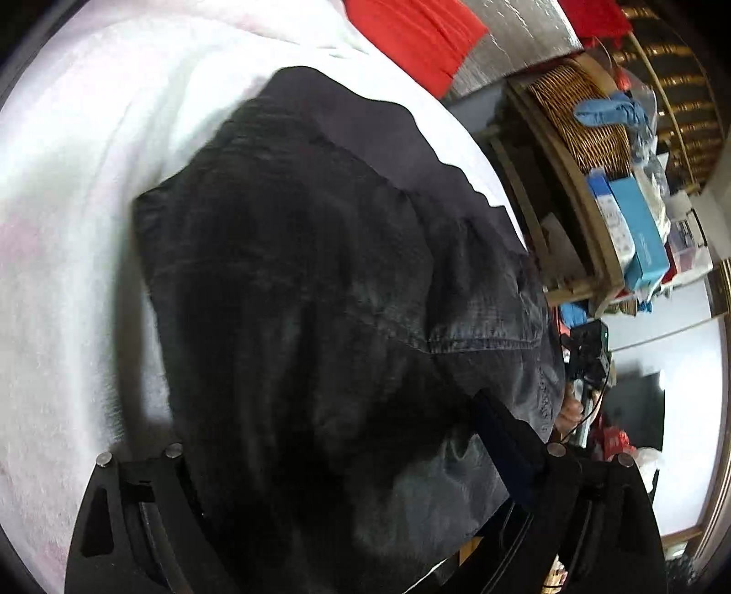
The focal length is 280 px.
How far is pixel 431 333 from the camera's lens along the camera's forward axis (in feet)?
0.385

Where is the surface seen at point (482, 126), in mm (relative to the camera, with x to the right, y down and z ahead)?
(499, -785, 910)

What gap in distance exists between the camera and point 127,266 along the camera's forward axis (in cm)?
8.0

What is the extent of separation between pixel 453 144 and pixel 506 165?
25.34 inches

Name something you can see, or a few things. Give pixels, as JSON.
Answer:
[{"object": "white blanket", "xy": [69, 229]}, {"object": "wicker basket", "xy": [565, 96]}, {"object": "large dark grey garment", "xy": [320, 283]}]

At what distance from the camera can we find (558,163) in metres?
0.573

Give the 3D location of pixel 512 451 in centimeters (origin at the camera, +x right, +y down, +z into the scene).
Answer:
(4.7, 4.4, 7.2)

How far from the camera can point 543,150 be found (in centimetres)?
61.6

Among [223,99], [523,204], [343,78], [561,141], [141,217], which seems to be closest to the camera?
[141,217]

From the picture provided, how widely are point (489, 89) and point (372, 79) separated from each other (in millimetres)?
800

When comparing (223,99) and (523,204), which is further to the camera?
(523,204)

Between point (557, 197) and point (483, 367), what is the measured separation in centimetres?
103.4

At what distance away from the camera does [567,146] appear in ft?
1.735

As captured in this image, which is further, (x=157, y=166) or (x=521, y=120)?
(x=521, y=120)

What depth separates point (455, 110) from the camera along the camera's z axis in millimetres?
848

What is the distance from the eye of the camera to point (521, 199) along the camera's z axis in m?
0.847

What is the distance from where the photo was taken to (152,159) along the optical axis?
0.092 m

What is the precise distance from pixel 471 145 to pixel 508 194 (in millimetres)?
445
